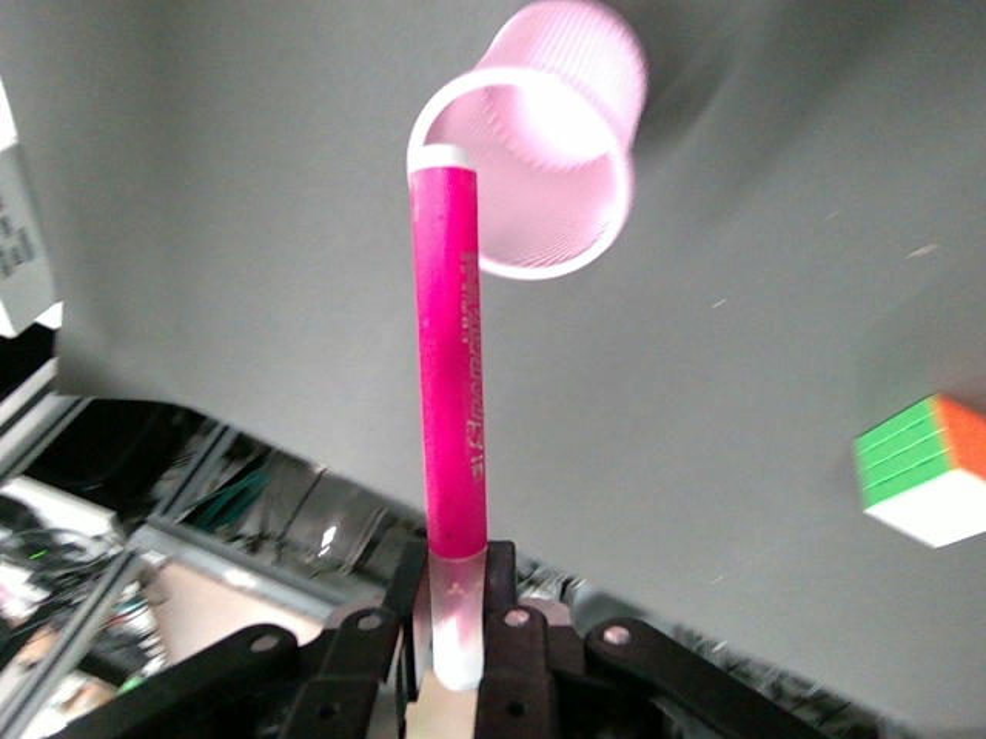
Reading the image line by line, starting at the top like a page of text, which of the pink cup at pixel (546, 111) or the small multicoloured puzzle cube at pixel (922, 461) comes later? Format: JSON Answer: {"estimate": "the small multicoloured puzzle cube"}
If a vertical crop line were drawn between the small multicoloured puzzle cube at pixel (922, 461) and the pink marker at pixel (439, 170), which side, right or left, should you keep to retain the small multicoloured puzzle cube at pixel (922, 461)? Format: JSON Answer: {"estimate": "right"}
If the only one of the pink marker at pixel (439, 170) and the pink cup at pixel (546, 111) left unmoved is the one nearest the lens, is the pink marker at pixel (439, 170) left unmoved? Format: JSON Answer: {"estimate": "yes"}
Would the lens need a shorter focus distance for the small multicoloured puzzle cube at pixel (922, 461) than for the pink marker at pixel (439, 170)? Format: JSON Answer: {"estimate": "no"}
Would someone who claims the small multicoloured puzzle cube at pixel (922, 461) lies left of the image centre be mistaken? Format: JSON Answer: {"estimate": "yes"}
